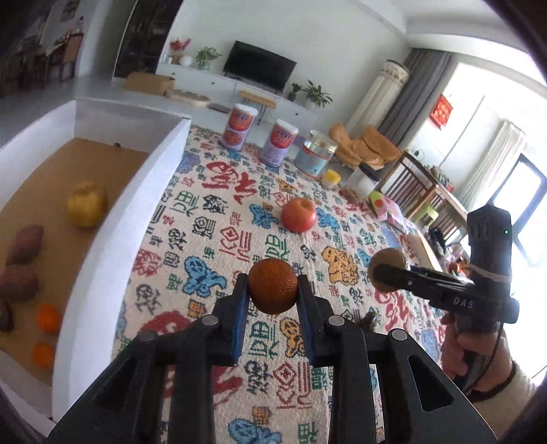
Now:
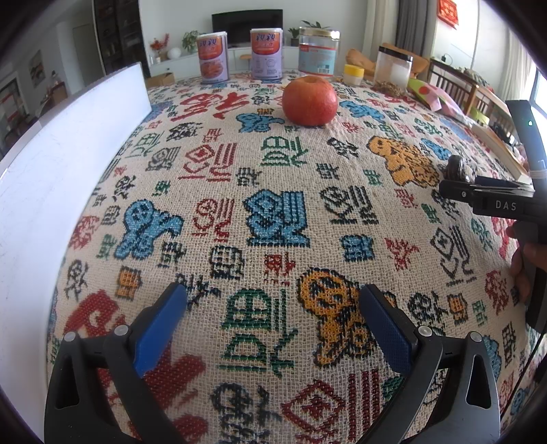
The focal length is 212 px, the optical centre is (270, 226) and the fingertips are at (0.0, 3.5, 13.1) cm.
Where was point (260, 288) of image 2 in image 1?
[265, 322]
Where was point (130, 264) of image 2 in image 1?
[196, 298]
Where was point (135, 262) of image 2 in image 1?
[199, 298]
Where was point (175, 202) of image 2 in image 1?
[220, 267]
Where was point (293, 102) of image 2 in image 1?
[291, 217]
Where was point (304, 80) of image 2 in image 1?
[301, 203]
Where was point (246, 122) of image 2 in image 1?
[256, 214]
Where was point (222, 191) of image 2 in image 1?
[246, 268]
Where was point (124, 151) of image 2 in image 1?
[167, 199]
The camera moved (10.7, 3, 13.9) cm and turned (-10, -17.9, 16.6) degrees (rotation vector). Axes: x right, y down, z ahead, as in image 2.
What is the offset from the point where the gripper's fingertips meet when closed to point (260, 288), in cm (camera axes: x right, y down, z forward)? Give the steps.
Match in image 1: (265, 322)
Lens distortion: small
Corrected for the turn = (265, 322) rotated by (10, 17.9, -16.6) degrees = (353, 273)
Shift in x = 353 - 260 = 93 px
Pixels from centre = 353 - 270 = 83 px
Depth = (focal length * move right - pixels from centre * move ahead) / shift = (212 * 10.7 - 83 * 13.9) / 93 = (2268.4 - 1153.7) / 93 = 1114.7 / 93 = 12.0 cm
Right of the camera = (x - centre x) * depth / focal length = (260 - 270) * 12.0 / 212 = -0.6 cm
Down from the camera = (y - centre y) * depth / focal length = (288 - 226) * 12.0 / 212 = 3.5 cm
From the fingertips = (right, down, depth) - fingertips = (-0.6, 3.5, 12.0) - (0.0, 3.5, 13.1) = (-0.6, 0.0, -1.1) cm
Between the fingers? yes
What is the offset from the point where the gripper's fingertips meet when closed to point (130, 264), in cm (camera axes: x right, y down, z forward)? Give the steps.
Match in image 1: (196, 298)
Lens distortion: too large to triangulate
Estimated depth: about 12.1 cm
Right of the camera: about -9.7 cm
Down from the camera: about 2.6 cm
From the fingertips = (right, down, depth) - fingertips = (-9.7, 2.6, 12.1) - (0.0, 3.5, 13.1) = (-9.7, -0.9, -1.0) cm
Between the fingers? no
